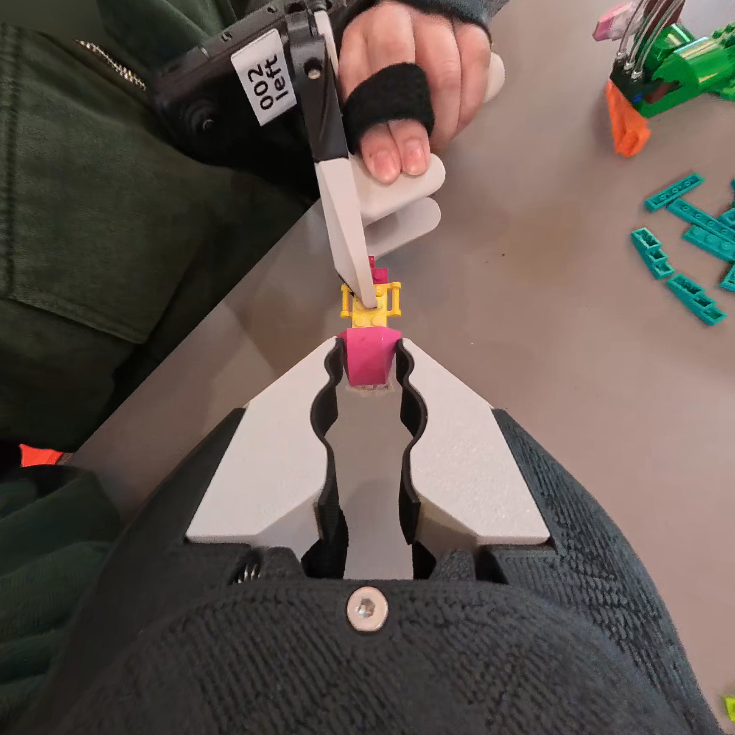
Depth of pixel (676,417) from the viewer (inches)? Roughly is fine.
approximately 7 inches

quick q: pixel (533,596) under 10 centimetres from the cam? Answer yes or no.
yes

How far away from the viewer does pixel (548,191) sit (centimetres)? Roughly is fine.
approximately 23 centimetres

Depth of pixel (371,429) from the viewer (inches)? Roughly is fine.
approximately 8 inches

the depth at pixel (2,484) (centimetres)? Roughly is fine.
approximately 20 centimetres

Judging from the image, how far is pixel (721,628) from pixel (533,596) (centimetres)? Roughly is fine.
approximately 19 centimetres

